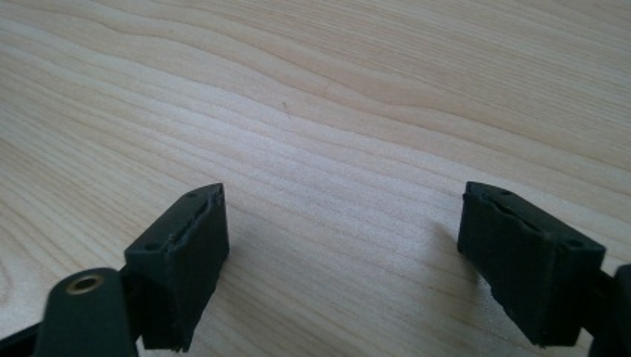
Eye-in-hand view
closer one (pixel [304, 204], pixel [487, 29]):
pixel [304, 204]
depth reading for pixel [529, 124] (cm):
13.2
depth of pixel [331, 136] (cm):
12.9
